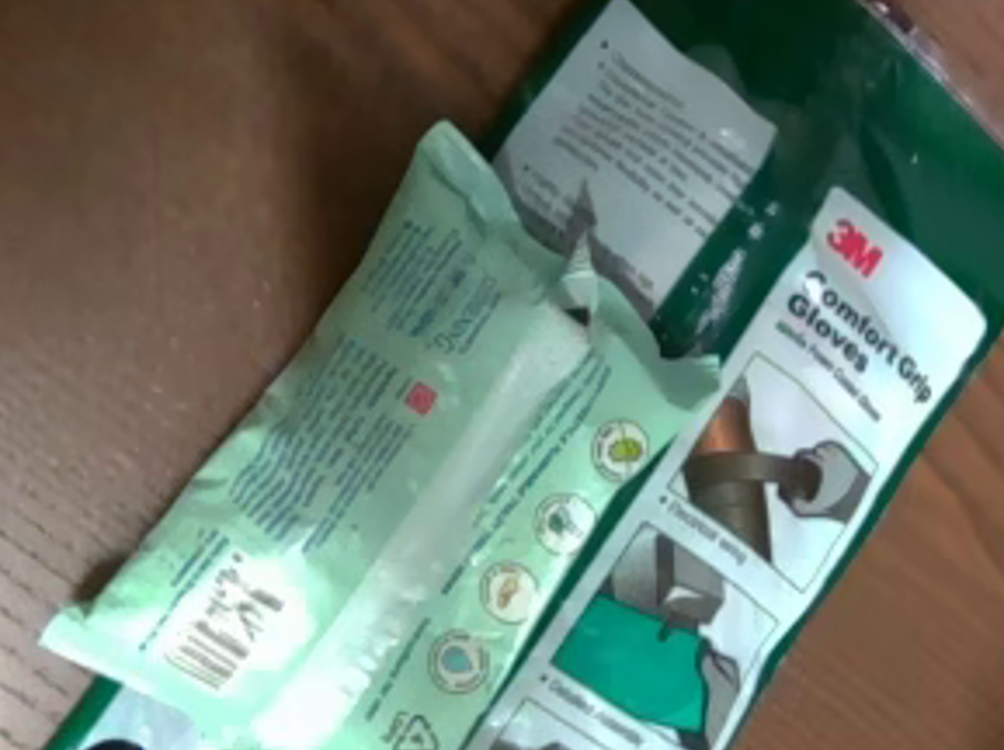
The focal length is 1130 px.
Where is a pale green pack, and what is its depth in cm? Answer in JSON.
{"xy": [317, 609], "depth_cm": 21.7}
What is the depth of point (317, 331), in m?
0.22
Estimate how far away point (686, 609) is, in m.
0.26
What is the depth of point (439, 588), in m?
0.23
